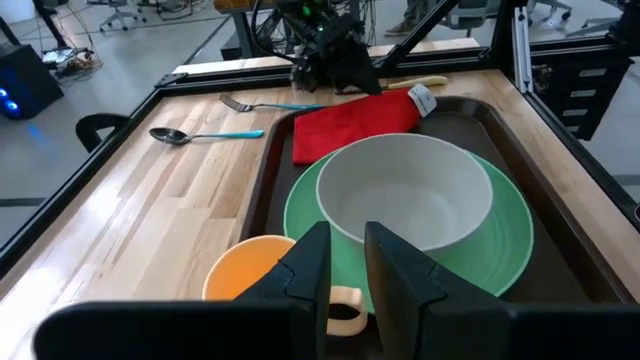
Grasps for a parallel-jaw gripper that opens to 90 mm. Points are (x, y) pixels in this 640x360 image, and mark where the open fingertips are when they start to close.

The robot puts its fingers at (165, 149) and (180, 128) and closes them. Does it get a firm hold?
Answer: Yes

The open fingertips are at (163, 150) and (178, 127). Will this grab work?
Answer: Yes

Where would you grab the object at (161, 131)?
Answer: [[156, 151], [176, 126]]

